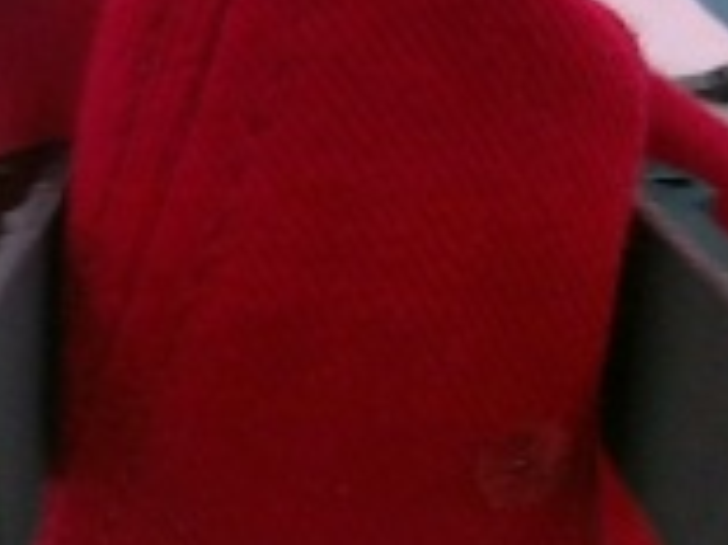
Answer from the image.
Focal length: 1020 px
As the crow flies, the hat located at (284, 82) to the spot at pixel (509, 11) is two centimetres.
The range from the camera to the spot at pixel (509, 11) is ten centimetres.
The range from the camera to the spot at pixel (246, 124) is nine centimetres.
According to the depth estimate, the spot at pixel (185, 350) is eight centimetres from the camera.
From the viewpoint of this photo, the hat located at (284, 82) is nine centimetres away.
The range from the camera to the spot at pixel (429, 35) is nine centimetres.
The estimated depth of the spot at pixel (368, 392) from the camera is ten centimetres.
